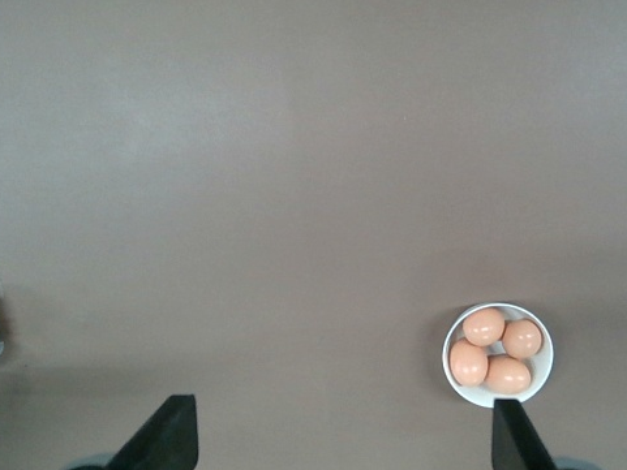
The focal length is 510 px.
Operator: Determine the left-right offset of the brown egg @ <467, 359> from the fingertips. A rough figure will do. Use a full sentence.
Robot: Laterally, the brown egg @ <467, 359> lies away from the gripper tips by 11 cm to the right.
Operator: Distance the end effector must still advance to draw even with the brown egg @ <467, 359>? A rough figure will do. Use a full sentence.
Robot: Measured along the approach axis, the fingertips are short of the brown egg @ <467, 359> by 37 cm.
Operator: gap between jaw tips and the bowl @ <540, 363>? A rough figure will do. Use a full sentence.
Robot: Measured from the fingertips, the bowl @ <540, 363> is 44 cm away.
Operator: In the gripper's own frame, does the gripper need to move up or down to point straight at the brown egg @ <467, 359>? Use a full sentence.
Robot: To aim directly at the brown egg @ <467, 359>, the end effector must shift, in its own frame, down.
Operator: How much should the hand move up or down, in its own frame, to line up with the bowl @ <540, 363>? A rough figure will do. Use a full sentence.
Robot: The gripper's vertical error to the bowl @ <540, 363>, expressed in its own frame, is 14 cm down.
